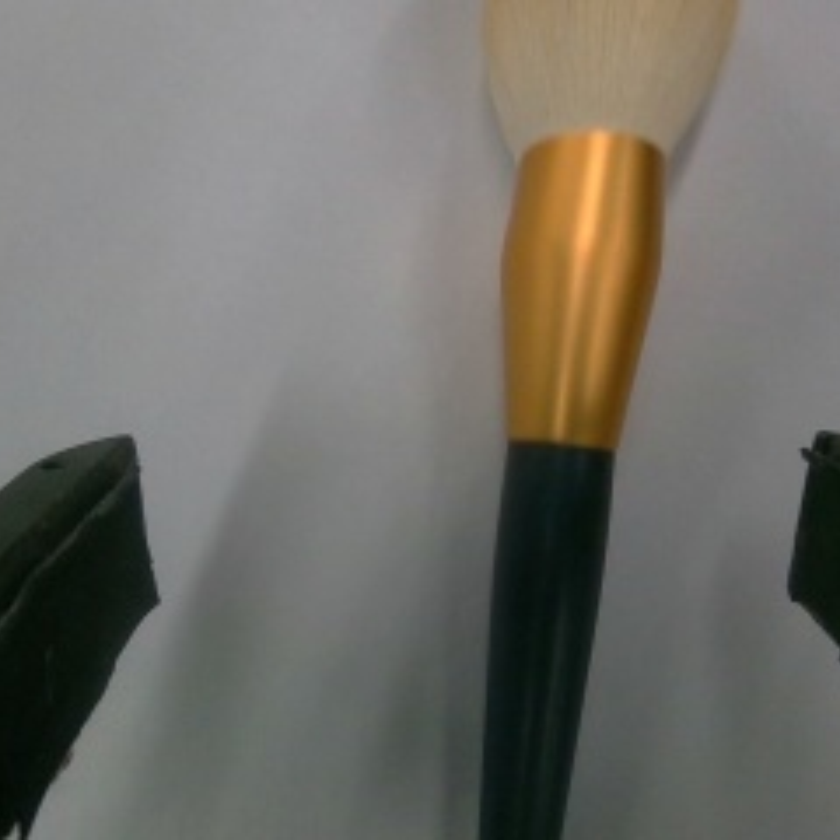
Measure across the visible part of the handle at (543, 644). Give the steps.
Physical size ~ 1.5 cm
Edges: (490, 639), (591, 649)
Size in the image = sqrt((591 - 490)**2 + (649 - 639)**2) = 101 px
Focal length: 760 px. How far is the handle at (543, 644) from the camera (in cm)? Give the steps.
Depth = focal length * physical size / size in the image = 760 * 1.5 / 101 = 11.3 cm
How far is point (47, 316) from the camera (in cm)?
13.6
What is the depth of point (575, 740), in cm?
11.6
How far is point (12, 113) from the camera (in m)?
0.141
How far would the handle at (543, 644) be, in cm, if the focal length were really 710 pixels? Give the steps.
Depth = focal length * physical size / size in the image = 710 * 1.5 / 101 = 10.5 cm
